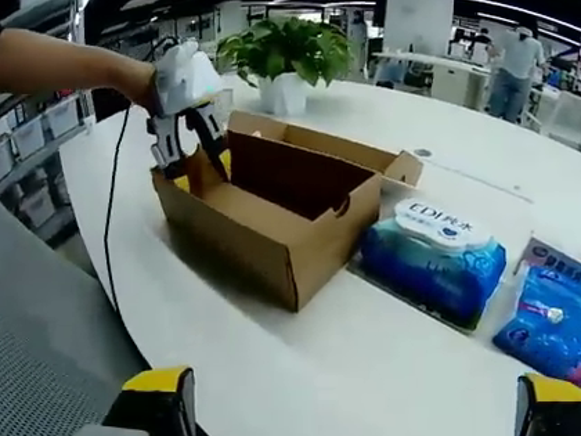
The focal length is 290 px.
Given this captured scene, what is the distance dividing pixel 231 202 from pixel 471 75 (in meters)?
3.204

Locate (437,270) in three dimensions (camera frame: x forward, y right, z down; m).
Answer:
(0.249, 0.139, 0.050)

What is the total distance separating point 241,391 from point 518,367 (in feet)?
0.848

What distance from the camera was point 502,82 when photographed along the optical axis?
195.0 centimetres

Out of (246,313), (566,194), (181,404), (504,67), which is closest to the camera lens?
(181,404)

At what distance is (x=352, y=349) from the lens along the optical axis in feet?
0.791

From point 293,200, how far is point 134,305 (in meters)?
0.263

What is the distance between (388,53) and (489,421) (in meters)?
4.131

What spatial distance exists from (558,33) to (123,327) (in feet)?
22.861

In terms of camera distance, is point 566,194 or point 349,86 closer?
point 566,194

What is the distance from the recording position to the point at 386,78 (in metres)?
3.802

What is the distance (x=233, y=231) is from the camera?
11.11 inches

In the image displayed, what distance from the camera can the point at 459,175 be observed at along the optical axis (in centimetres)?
48.3

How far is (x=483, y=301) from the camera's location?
0.712 ft

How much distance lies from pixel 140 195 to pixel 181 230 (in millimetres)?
191

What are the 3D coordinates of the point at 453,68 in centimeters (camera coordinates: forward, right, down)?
(250.1, 163.7, -167.5)

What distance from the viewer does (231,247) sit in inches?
12.00

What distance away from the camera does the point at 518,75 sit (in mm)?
1786

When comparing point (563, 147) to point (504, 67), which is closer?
point (563, 147)

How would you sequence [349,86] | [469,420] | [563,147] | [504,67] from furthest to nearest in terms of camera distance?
[504,67] → [349,86] → [563,147] → [469,420]

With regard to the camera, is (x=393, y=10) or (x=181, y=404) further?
(x=393, y=10)

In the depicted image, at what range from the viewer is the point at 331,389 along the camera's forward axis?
212 millimetres

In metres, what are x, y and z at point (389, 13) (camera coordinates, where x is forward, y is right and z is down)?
(4.254, 1.563, -3.882)
